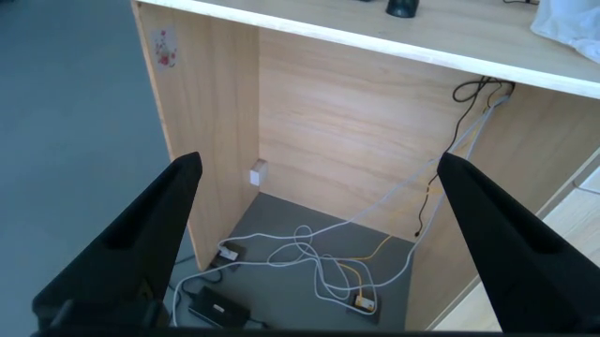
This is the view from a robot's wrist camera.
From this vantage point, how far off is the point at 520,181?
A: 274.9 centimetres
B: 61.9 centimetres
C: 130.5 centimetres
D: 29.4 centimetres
B
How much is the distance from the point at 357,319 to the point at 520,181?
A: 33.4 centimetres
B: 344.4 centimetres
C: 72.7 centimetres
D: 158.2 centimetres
C
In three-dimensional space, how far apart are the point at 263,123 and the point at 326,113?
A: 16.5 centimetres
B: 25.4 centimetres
B
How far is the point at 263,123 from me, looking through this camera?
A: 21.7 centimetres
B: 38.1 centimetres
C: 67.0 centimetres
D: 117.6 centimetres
D
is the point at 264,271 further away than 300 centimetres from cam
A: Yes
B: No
B
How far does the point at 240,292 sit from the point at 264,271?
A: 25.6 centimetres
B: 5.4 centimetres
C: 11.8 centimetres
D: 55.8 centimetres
C
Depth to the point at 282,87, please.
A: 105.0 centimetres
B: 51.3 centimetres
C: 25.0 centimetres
A
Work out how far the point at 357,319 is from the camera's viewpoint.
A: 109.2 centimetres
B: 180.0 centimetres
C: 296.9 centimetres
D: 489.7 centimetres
A
